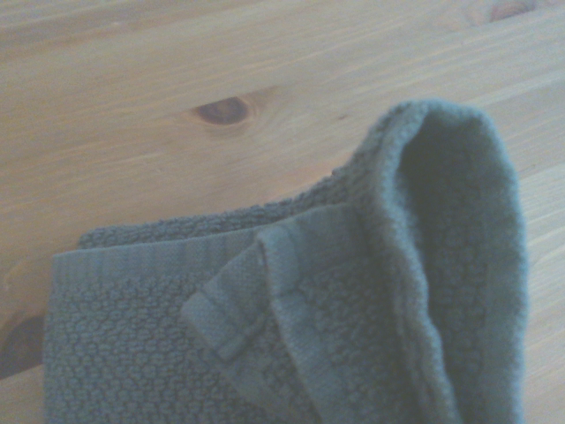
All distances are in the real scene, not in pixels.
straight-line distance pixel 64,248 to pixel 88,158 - 4 cm
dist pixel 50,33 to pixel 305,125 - 13 cm
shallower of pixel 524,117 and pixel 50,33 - Pixel 50,33
